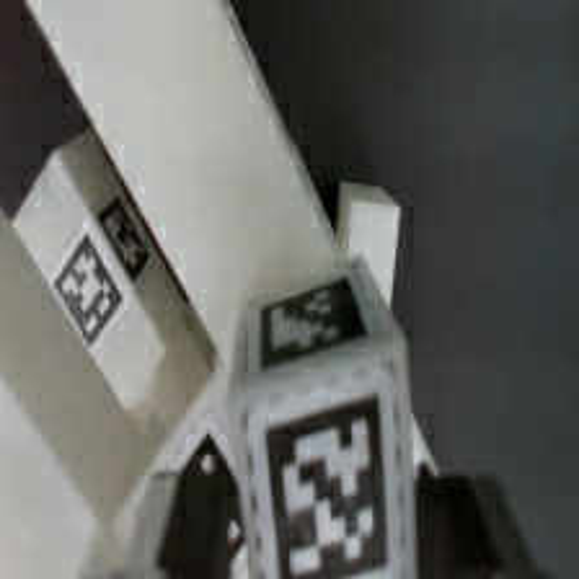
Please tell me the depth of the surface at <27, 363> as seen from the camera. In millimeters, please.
roughly 114 millimetres
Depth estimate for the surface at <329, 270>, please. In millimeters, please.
roughly 101 millimetres
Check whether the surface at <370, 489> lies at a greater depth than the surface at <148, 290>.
nope
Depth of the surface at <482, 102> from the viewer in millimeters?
roughly 198 millimetres
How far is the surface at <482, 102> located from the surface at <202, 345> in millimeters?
roughly 151 millimetres
